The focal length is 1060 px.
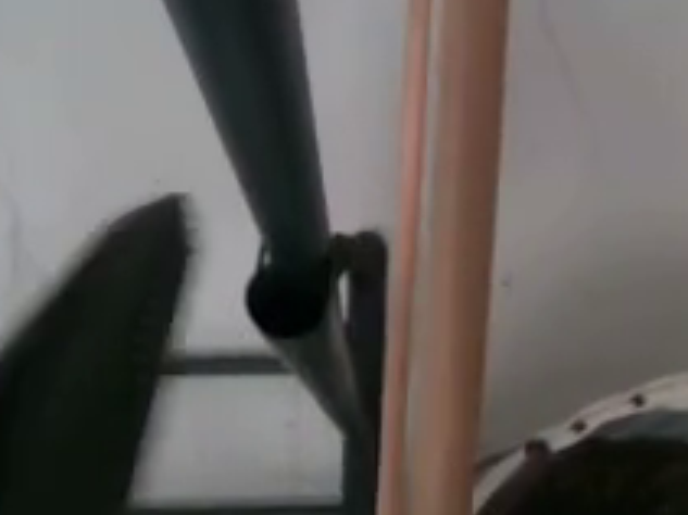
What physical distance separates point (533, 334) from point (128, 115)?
469mm

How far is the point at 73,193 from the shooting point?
3.613ft

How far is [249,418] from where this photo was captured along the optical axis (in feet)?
3.439

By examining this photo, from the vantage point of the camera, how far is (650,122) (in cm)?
108.9

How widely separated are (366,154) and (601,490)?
0.410 metres

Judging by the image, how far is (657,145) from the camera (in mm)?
1084

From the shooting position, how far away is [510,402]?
1.040 metres

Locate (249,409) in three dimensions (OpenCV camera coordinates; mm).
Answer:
(-88, 147, 1051)

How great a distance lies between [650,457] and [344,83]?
49.4cm

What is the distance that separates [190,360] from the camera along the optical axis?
3.463 ft

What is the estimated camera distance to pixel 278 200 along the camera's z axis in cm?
25.3

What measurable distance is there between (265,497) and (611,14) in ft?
2.015

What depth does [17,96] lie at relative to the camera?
1.121 metres

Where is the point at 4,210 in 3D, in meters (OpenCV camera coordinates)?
(-0.334, -0.048, 1.100)

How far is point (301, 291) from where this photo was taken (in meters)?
0.324

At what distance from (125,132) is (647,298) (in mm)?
560

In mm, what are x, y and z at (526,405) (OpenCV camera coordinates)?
(184, 147, 1039)
